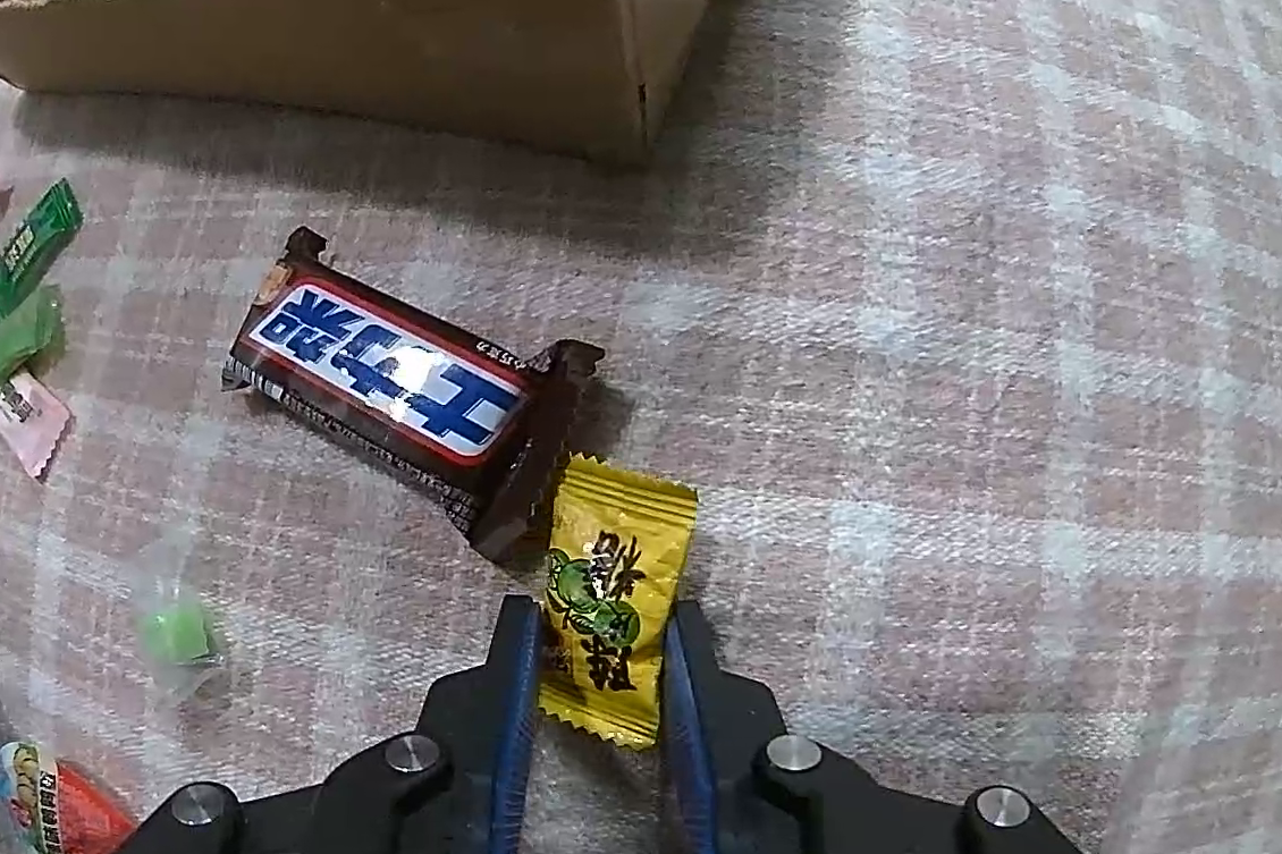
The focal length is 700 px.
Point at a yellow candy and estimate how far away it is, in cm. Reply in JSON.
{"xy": [608, 606], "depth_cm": 11.0}
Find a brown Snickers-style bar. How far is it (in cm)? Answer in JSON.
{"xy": [396, 396], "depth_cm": 11.7}
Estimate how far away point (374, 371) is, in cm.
11.8
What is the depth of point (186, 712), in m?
0.132
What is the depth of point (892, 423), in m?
0.125
